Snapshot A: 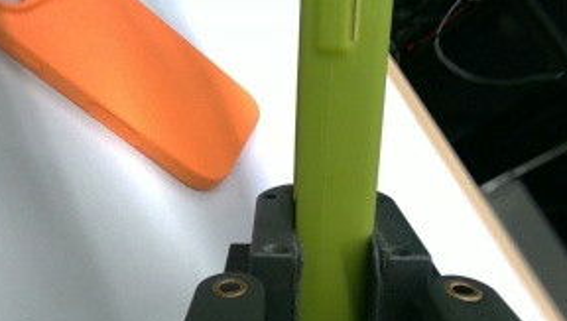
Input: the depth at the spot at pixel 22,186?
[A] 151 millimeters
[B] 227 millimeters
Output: [A]
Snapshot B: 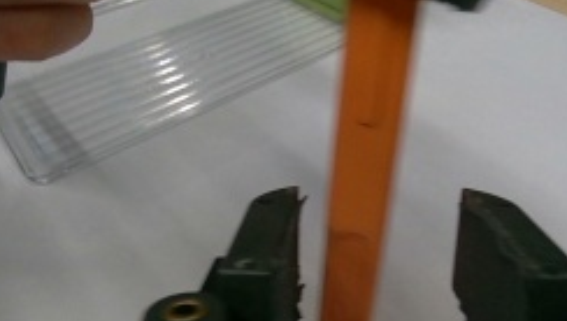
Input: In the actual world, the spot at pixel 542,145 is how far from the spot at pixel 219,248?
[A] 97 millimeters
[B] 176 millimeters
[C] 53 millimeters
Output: [B]
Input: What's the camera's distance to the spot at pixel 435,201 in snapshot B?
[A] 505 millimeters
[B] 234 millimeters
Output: [B]
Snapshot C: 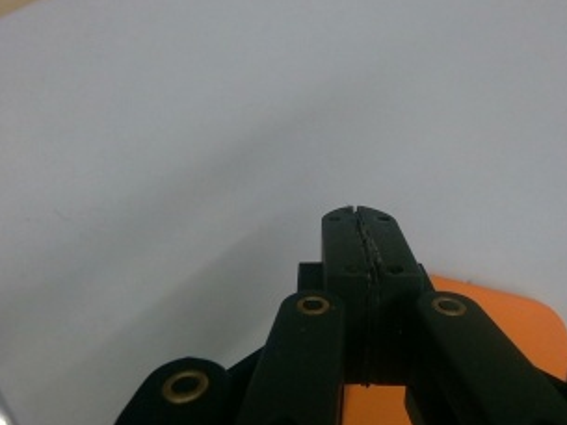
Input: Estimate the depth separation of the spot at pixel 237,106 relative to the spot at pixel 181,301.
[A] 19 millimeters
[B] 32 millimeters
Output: [B]
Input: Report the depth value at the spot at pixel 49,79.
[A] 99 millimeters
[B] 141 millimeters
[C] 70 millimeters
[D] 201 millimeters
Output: [D]
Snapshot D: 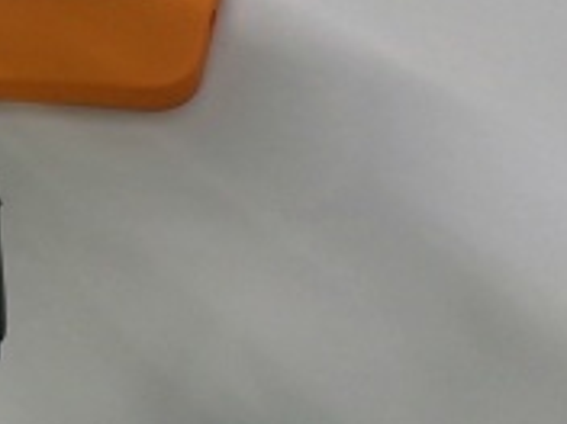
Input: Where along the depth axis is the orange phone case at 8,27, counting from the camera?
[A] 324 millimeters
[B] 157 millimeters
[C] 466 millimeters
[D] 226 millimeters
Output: [D]
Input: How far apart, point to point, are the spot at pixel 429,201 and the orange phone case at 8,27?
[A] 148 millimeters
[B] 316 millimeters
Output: [A]
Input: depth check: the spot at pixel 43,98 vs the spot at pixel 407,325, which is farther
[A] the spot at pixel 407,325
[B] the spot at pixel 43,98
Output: [B]
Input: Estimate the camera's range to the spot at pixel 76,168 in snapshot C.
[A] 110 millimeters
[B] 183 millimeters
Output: [B]
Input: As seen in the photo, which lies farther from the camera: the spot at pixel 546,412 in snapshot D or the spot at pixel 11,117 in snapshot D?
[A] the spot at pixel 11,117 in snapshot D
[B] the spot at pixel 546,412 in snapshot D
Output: [A]
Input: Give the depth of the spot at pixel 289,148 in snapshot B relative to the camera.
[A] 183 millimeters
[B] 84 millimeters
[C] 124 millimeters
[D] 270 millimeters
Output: [D]
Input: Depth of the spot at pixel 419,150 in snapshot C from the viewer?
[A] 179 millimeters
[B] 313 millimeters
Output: [A]
